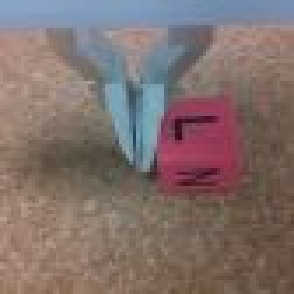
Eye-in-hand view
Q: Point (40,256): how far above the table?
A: around 0.0 cm
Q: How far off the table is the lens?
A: around 17.3 cm
